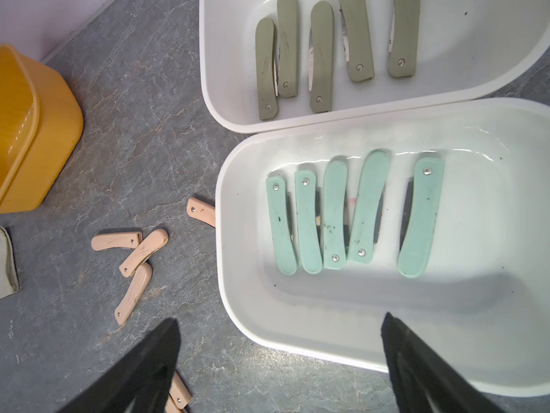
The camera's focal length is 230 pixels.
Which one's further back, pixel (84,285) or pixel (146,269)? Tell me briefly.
Pixel (84,285) is the more distant one.
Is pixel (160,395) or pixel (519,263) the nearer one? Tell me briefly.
That would be pixel (160,395).
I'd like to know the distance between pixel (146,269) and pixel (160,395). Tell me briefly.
Close to 266 millimeters.
